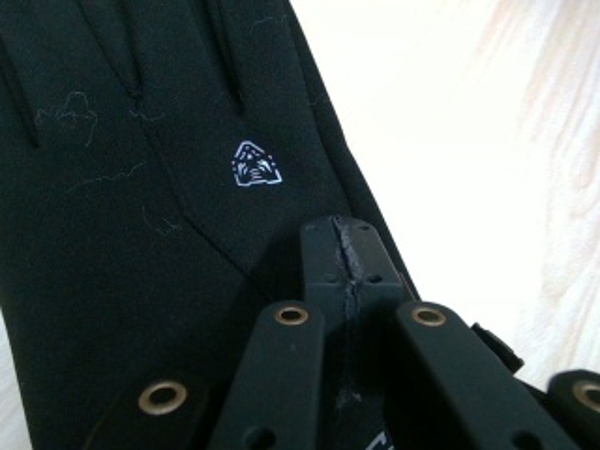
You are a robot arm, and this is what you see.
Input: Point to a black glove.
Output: (134, 188)
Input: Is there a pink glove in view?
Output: No.
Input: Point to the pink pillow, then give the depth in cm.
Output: I can't find the pink pillow in this picture.
